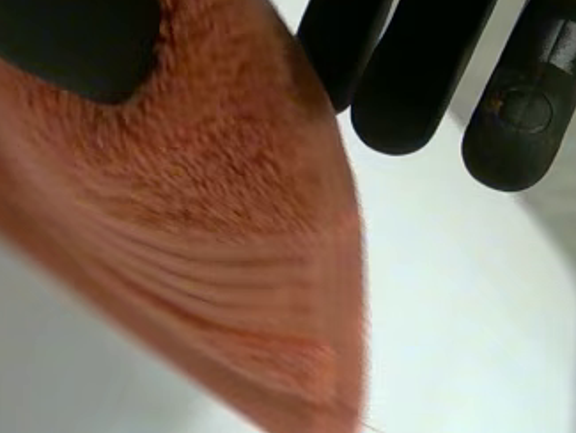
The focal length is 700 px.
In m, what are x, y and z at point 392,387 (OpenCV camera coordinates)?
(0.055, 0.089, 0.372)

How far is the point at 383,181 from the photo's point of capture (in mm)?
489

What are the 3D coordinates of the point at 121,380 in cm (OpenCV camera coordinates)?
(-6.1, 6.0, 26.2)

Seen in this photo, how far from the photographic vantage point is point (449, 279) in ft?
1.575

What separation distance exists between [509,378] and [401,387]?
0.410ft

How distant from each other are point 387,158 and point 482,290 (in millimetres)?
117

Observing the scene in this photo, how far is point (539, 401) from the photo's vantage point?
47.8 centimetres

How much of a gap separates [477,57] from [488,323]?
0.284m

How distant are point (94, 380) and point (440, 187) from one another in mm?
366

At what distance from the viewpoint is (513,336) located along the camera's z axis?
503mm

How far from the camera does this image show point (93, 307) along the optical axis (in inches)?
10.65

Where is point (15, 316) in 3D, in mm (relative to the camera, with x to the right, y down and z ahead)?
(-95, 35, 246)

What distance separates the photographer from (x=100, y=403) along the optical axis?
25.2cm

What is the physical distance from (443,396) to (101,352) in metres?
0.215

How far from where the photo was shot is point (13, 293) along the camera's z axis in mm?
250

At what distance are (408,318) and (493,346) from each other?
9.2 cm

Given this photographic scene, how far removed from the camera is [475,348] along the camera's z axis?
1.492 feet

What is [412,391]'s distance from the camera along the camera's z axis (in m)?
0.381
